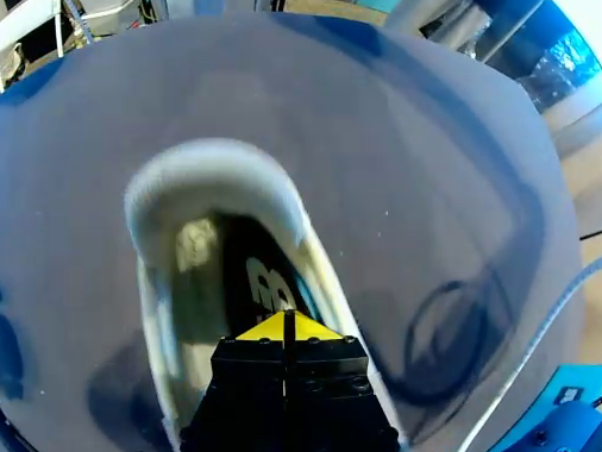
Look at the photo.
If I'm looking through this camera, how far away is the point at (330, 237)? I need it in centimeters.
18.1
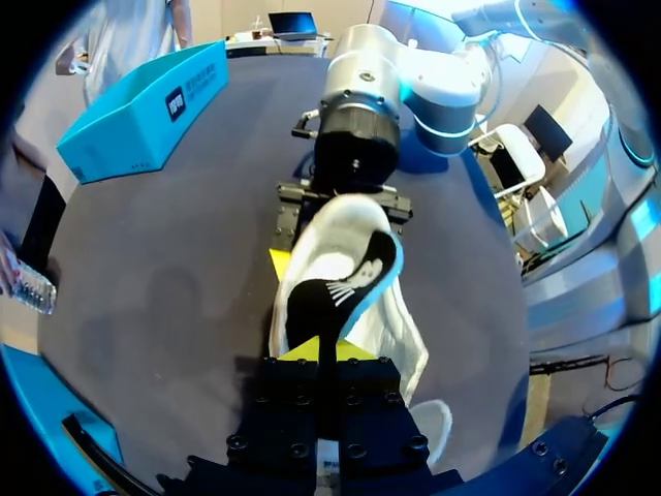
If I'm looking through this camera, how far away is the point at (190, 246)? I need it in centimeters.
22.7
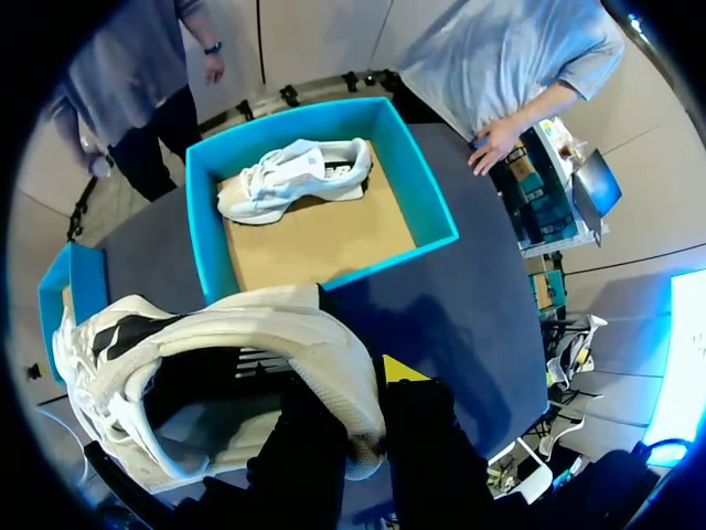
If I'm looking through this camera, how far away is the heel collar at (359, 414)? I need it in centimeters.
6.7
